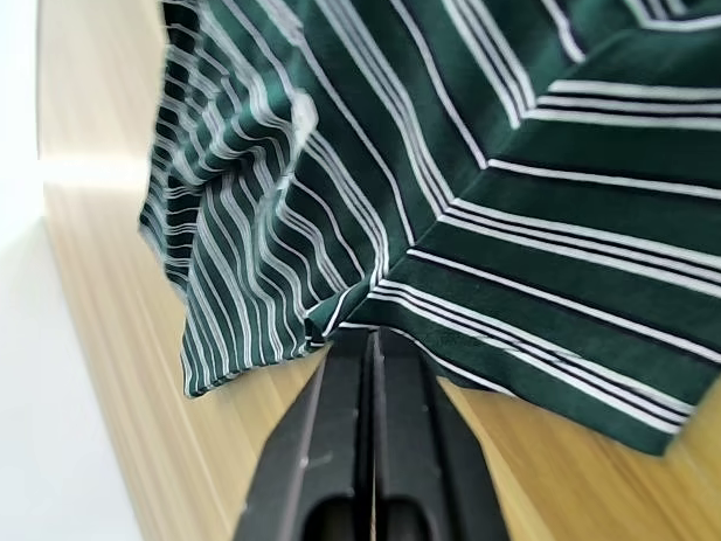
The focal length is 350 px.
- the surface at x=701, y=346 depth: 3.7 inches
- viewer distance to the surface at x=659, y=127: 3.8 inches
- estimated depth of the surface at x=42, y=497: 21.1 inches
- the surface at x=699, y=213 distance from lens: 3.6 inches
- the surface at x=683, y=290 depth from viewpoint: 3.8 inches
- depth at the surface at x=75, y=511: 21.4 inches
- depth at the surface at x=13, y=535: 19.2 inches
